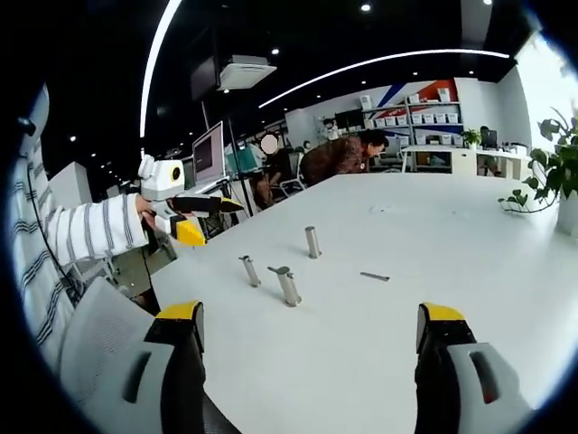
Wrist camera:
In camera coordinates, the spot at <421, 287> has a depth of 24 cm.
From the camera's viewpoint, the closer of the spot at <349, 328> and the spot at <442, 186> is the spot at <349, 328>.
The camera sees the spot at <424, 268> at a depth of 27 cm.
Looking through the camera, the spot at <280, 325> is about 24 cm away.
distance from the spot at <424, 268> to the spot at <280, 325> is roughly 25 cm
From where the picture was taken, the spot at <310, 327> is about 23 cm away.
